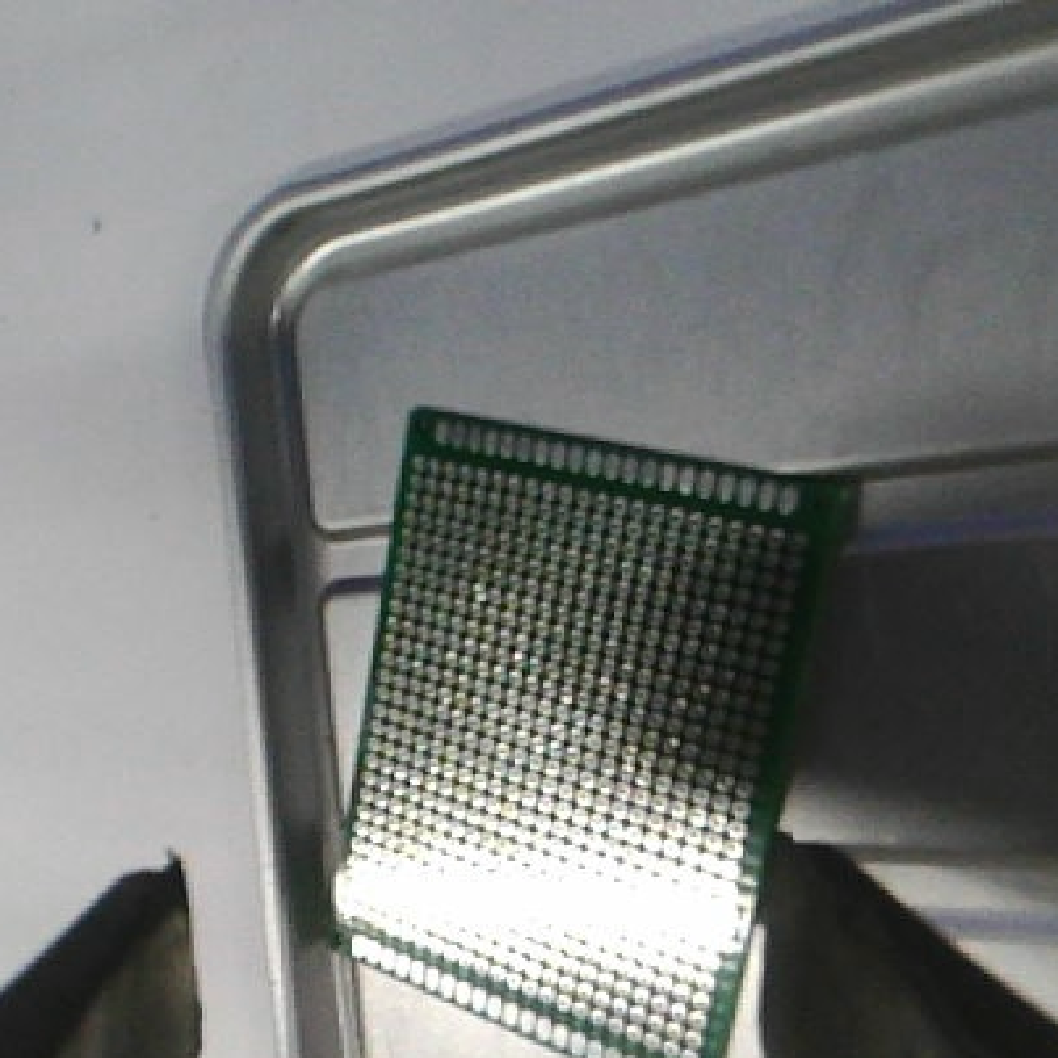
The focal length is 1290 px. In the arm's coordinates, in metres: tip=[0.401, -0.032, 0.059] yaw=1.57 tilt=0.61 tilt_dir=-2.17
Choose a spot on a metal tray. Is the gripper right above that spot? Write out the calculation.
Metal tray: at (964, 255)
Where the gripper would land: (687, 843)
Gap right in the picture ≈ 0.032 m
Gap up in the picture ≈ 0.067 m
Picture right, in the arm's axes = (cos(yaw), sin(yaw)) = (cos(1.57), sin(1.57)) = (0.001, 1.000)
Picture up, in the arm's axes = (-sin(yaw), cos(yaw)) = (-1.000, 0.001)
Move = gap right × picture right + gap up × picture up = 0.032 × (0.001, 1.000) + 0.067 × (-1.000, 0.001) = (-0.067, 0.032) m
Goal = tip + move = (0.401, -0.032) + (-0.067, 0.032) = (0.334, 0.000) m
Length of the move = √((-0.067)² + 0.032²) = 0.074 m
Lined up (within 0.02 m)? 0.074 ≥ 0.02, so no
